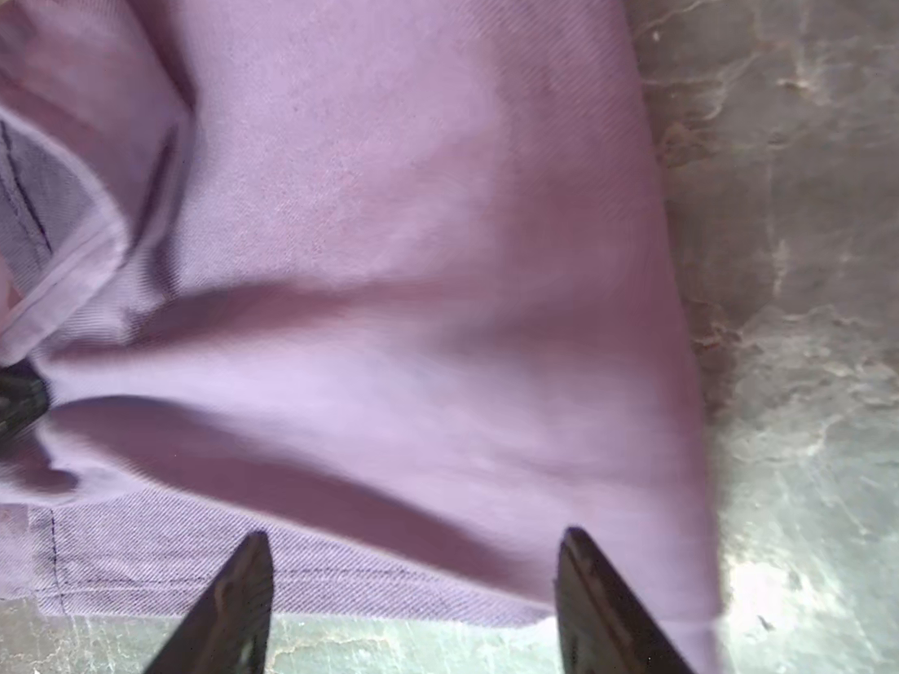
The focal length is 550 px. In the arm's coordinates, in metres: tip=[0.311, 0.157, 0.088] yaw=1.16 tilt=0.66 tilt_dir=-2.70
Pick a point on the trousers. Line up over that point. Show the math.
Trousers: at (397, 203)
Spot straight below the gripper: (544, 431)
Gap right in the image ≈ -0.033 m
Gap up in the image ≈ 0.062 m
Image right, in the arm's axes = (cos(yaw), sin(yaw)) = (cos(1.16), sin(1.16)) = (0.399, 0.917)
Image up, in the arm's axes = (-sin(yaw), cos(yaw)) = (-0.917, 0.399)
Move = gap right × image right + gap up × image up = -0.033 × (0.399, 0.917) + 0.062 × (-0.917, 0.399) = (-0.070, -0.006) m
Goal = tip + move = (0.311, 0.157) + (-0.070, -0.006) = (0.241, 0.151) m
Length of the move = √((-0.070)² + (-0.006)²) = 0.070 m
Lined up already (within 0.02 m)? 0.070 ≥ 0.02, so no
